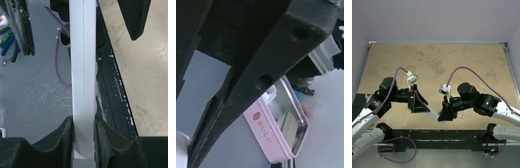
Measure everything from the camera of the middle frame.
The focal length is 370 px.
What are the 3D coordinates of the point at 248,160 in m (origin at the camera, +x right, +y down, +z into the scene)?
(-0.025, 0.159, 0.767)

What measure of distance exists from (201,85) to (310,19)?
57.4 centimetres

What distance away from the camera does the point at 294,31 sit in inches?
6.51

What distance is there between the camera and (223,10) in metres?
0.170

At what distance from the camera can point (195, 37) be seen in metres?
0.171

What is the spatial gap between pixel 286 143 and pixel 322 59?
2.556 ft

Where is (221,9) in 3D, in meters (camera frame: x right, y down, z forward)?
(-0.018, -0.033, 0.169)

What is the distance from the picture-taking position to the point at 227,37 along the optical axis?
0.181m

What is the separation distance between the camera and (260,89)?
18.7 centimetres

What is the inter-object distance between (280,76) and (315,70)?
1.441 meters

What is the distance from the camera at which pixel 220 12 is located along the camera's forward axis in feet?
0.560

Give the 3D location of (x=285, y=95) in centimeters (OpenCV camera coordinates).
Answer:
(5.9, 3.0, 96.6)

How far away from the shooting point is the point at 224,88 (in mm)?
197

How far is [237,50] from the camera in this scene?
185mm

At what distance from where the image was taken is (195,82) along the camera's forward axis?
0.708m
